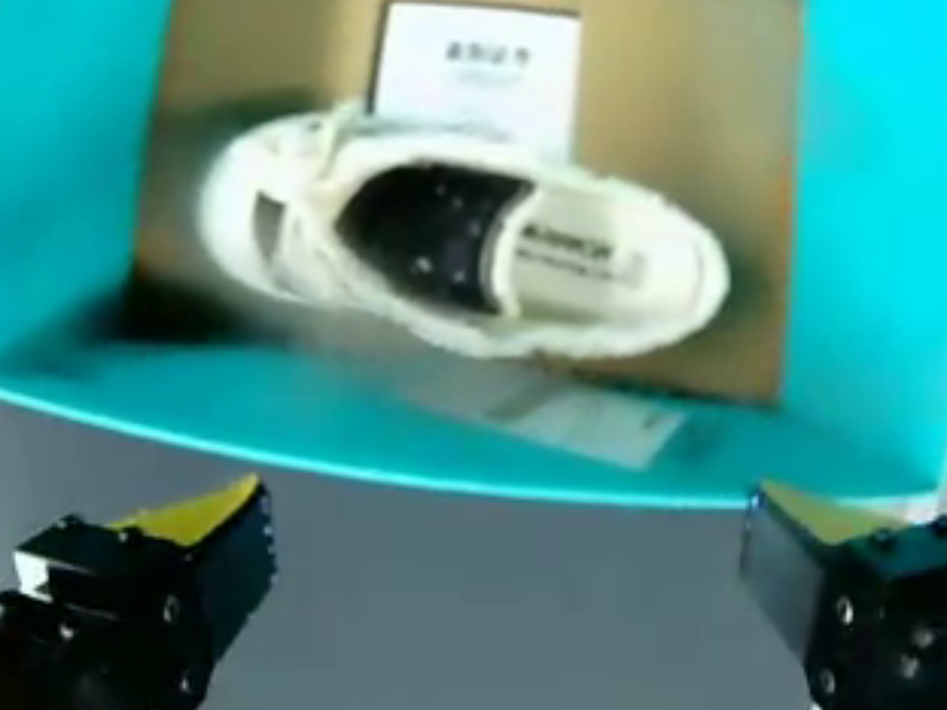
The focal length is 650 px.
**Question:** Width across the shoe at 494,248, please. Use m.
**Answer:** about 0.081 meters

